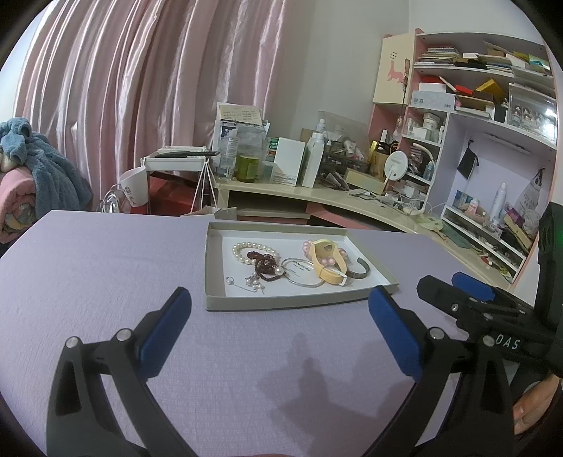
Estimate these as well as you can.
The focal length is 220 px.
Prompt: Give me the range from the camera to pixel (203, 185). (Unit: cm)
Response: 67.0 cm.

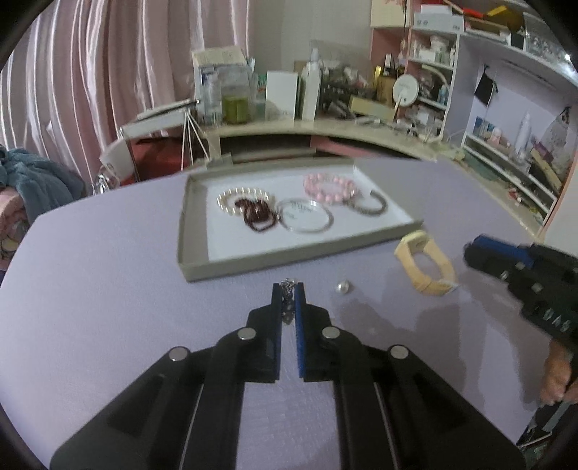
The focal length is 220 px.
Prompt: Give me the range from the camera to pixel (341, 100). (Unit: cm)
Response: 89.1 cm.

